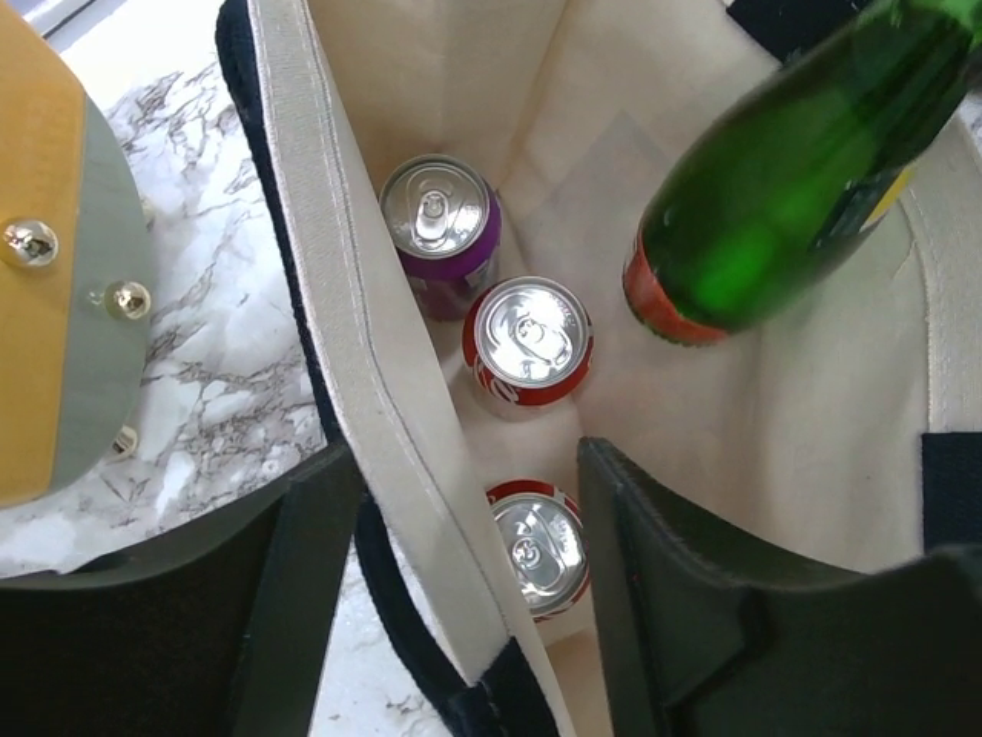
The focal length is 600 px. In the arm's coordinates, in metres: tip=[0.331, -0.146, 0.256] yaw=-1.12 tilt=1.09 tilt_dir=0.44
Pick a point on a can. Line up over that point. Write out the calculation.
Can: pixel (537, 518)
Spot straight below the gripper: (477, 486)
Offset right in the picture: about 0.028 m
Offset up in the picture: about -0.019 m
Picture right, in the arm's axes = (cos(yaw), sin(yaw)) = (cos(-1.12), sin(-1.12)) = (0.436, -0.900)
Picture up, in the arm's axes = (-sin(yaw), cos(yaw)) = (0.900, 0.436)
Move = offset right * picture right + offset up * picture up = 0.028 * (0.436, -0.900) + (-0.019) * (0.900, 0.436) = (-0.005, -0.033) m
New position = tip + move = (0.331, -0.146) + (-0.005, -0.033) = (0.326, -0.179) m
Length of the move = sqrt((-0.005)^2 + (-0.033)^2) = 0.033 m
Lined up before moving (within 0.02 m)? 0.033 >= 0.02, so no
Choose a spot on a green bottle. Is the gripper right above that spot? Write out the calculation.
Green bottle: pixel (786, 185)
Spot straight below the gripper: (477, 486)
Offset right in the picture: about 0.092 m
Offset up in the picture: about 0.077 m
Picture right, in the arm's axes = (cos(yaw), sin(yaw)) = (cos(-1.12), sin(-1.12)) = (0.436, -0.900)
Picture up, in the arm's axes = (-sin(yaw), cos(yaw)) = (0.900, 0.436)
Move = offset right * picture right + offset up * picture up = 0.092 * (0.436, -0.900) + 0.077 * (0.900, 0.436) = (0.109, -0.049) m
New position = tip + move = (0.331, -0.146) + (0.109, -0.049) = (0.440, -0.195) m
Length of the move = sqrt(0.109^2 + (-0.049)^2) = 0.120 m
Lined up (within 0.02 m)? 0.120 >= 0.02, so no
